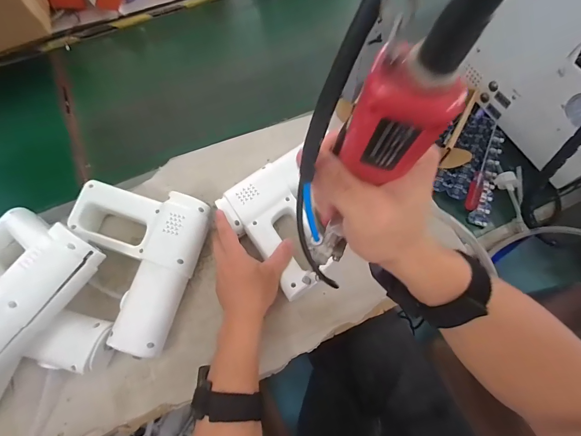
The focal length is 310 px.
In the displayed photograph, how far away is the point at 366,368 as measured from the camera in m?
0.525

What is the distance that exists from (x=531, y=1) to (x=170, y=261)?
1.916 ft

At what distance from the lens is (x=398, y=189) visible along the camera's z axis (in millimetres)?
183

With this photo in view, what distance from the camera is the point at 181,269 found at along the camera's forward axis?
40.6 cm

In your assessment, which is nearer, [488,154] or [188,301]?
[188,301]

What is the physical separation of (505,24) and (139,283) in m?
0.624

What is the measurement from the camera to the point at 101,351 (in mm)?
388

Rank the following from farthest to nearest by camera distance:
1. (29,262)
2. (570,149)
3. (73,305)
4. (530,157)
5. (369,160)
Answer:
(530,157) → (73,305) → (29,262) → (570,149) → (369,160)

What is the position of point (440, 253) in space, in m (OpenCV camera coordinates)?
(0.107, 0.025, 0.221)

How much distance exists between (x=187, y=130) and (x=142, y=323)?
0.632 metres

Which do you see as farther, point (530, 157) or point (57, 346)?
point (530, 157)

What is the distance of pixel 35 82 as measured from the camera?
934 mm

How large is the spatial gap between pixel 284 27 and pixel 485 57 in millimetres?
517

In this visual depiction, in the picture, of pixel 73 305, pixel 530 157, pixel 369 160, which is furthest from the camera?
pixel 530 157

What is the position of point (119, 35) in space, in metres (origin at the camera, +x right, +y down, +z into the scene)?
(-0.406, -0.431, 0.732)

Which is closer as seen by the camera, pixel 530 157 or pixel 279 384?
pixel 530 157

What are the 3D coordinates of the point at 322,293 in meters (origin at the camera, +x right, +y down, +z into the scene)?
(0.045, 0.107, 0.443)

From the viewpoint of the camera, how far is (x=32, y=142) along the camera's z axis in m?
0.964

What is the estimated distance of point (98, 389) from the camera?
0.405m

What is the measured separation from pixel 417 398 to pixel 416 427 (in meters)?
0.040

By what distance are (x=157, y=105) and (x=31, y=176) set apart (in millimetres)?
506

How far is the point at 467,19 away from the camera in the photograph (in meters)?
0.102

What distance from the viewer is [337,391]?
1.724 feet
